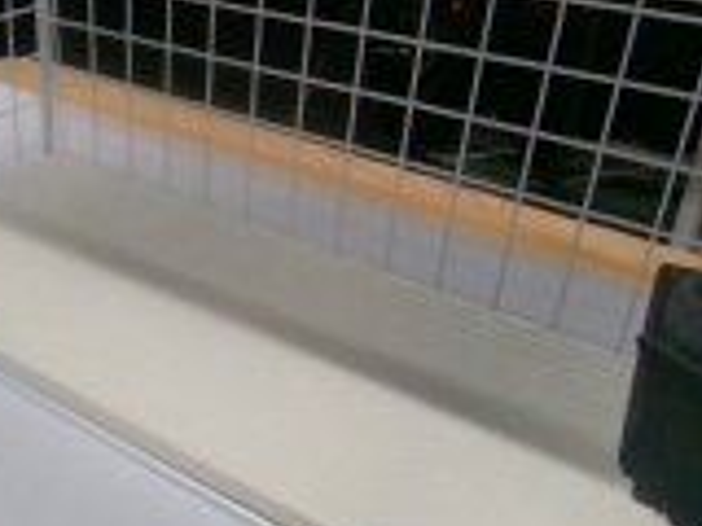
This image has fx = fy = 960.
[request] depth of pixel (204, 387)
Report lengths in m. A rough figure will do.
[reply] Somewhere near 0.35 metres.
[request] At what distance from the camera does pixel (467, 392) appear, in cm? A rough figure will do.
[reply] That's 37 centimetres.
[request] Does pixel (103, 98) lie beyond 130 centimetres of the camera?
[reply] no
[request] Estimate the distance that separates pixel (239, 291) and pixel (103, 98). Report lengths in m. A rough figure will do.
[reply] About 0.25 metres, straight-line.
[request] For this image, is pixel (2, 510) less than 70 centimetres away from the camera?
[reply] yes
